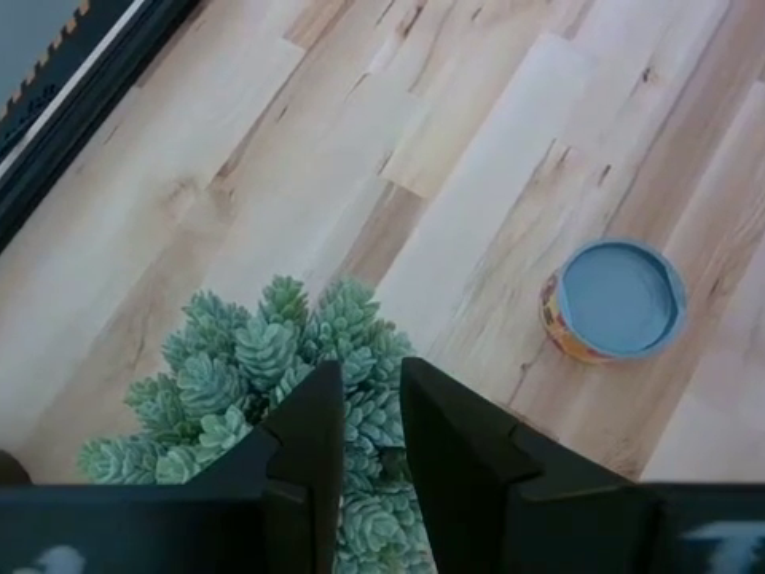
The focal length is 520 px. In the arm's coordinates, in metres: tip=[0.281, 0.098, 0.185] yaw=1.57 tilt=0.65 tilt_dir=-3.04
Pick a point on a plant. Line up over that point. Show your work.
Plant: pixel (241, 353)
Where the gripper would land: (368, 410)
Error right in the image ≈ -0.043 m
Error up in the image ≈ 0.018 m
Image right, in the arm's axes = (cos(yaw), sin(yaw)) = (cos(1.57), sin(1.57)) = (0.001, 1.000)
Image up, in the arm's axes = (-sin(yaw), cos(yaw)) = (-1.000, 0.001)
Move = error right * image right + error up * image up = -0.043 * (0.001, 1.000) + 0.018 * (-1.000, 0.001) = (-0.018, -0.043) m
Target = tip + move = (0.281, 0.098) + (-0.018, -0.043) = (0.263, 0.055) m
Length of the move = sqrt((-0.018)^2 + (-0.043)^2) = 0.047 m
Lined up already (within 0.02 m)? 0.047 >= 0.02, so no
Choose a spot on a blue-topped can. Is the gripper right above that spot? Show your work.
Blue-topped can: pixel (612, 295)
Where the gripper would land: (368, 410)
Error right in the image ≈ 0.133 m
Error up in the image ≈ 0.066 m
Image right, in the arm's axes = (cos(yaw), sin(yaw)) = (cos(1.57), sin(1.57)) = (0.001, 1.000)
Image up, in the arm's axes = (-sin(yaw), cos(yaw)) = (-1.000, 0.001)
Move = error right * image right + error up * image up = 0.133 * (0.001, 1.000) + 0.066 * (-1.000, 0.001) = (-0.066, 0.133) m
Target = tip + move = (0.281, 0.098) + (-0.066, 0.133) = (0.215, 0.231) m
Length of the move = sqrt((-0.066)^2 + 0.133^2) = 0.148 m
Lined up (within 0.02 m)? 0.148 >= 0.02, so no
